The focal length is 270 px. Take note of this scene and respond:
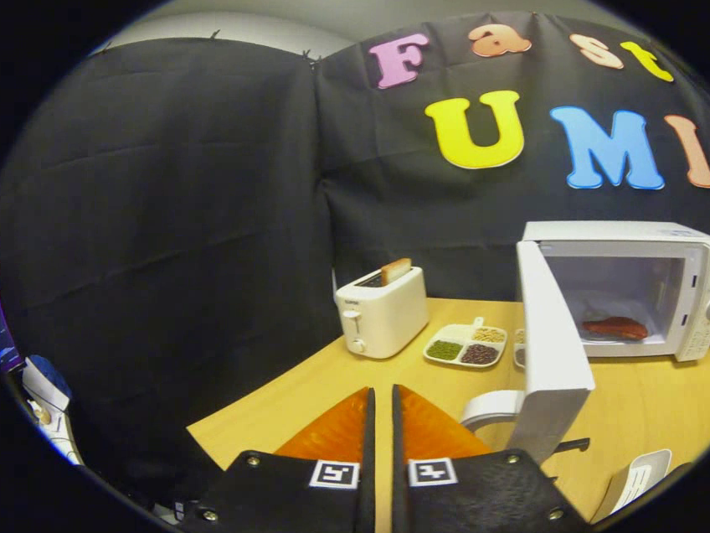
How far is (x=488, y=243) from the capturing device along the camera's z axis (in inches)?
29.16

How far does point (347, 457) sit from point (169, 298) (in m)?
0.71

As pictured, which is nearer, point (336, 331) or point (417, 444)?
point (417, 444)

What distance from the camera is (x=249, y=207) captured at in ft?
2.51

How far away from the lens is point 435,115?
74.3 cm

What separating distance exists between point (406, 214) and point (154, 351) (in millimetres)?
885

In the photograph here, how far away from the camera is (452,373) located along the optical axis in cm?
42.4

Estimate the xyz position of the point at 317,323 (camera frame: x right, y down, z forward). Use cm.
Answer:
(-13.5, 22.7, 94.9)

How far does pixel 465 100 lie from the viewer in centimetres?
67.5

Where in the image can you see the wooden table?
[661,404]

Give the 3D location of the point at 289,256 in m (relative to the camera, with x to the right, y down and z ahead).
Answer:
(-0.213, -0.037, 0.870)

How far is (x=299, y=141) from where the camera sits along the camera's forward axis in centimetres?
86.9

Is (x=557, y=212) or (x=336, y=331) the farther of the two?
(x=336, y=331)

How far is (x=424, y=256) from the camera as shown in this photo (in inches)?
33.69

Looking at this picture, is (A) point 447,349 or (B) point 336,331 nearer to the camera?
(A) point 447,349

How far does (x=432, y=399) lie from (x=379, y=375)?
127 millimetres

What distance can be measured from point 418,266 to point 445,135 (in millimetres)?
502

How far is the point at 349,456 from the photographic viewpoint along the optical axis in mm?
74
